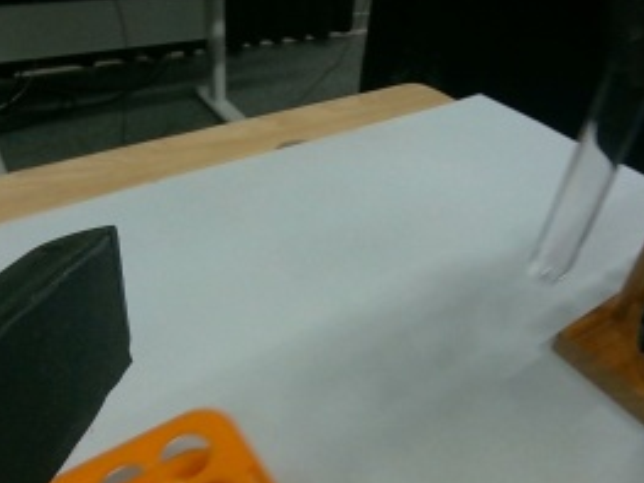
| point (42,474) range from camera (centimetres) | 7 |
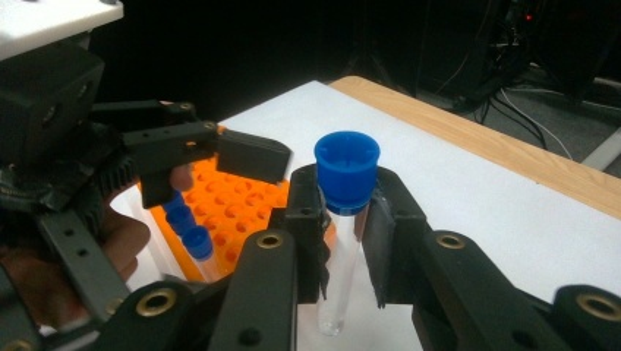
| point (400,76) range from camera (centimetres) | 154 |
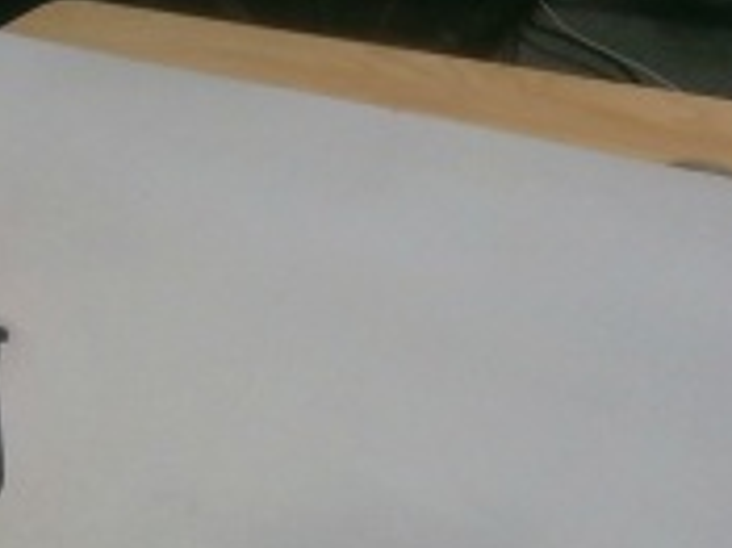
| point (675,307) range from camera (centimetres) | 34 |
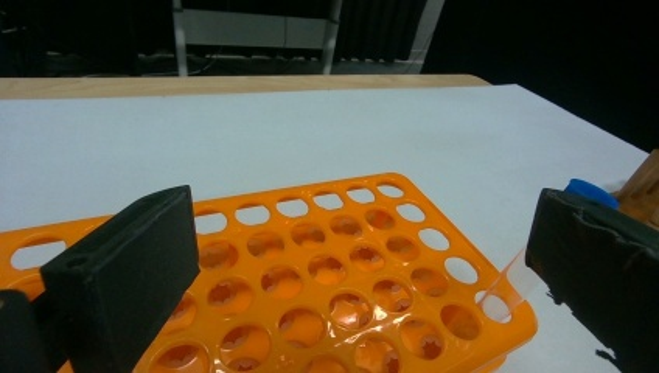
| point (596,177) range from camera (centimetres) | 39 |
